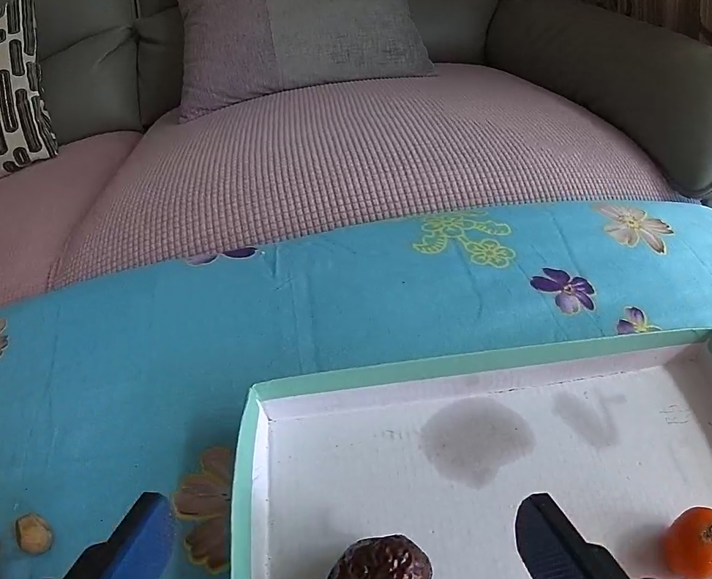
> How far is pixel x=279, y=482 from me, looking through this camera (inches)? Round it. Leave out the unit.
8
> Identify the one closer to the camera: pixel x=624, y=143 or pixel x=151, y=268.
pixel x=151, y=268
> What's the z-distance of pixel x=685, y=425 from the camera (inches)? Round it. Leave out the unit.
8
